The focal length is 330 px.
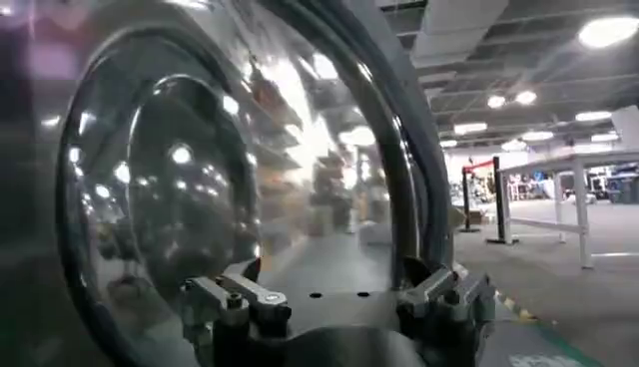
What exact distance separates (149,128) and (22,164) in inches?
7.88

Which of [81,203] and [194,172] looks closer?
[81,203]

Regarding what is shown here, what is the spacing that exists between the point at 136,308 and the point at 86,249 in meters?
0.11

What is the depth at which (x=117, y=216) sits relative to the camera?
0.41 m

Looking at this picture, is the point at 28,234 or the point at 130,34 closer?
the point at 28,234

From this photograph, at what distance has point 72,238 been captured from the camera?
335mm

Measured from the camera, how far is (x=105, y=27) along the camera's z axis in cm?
37.2

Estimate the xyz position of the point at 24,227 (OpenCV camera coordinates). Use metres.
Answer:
(-0.263, 0.040, 0.294)

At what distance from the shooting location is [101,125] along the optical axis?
383mm

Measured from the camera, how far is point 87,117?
0.36m

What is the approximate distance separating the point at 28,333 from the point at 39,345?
17mm

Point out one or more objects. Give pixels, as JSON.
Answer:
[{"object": "glass dome", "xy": [161, 199]}]

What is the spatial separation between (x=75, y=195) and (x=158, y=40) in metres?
0.25

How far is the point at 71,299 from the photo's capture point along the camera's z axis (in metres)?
0.33

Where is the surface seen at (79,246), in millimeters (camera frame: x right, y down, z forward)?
(-250, 66, 343)

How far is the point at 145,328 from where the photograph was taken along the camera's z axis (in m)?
0.42

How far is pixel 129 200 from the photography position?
0.43 metres

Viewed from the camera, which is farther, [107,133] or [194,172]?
[194,172]
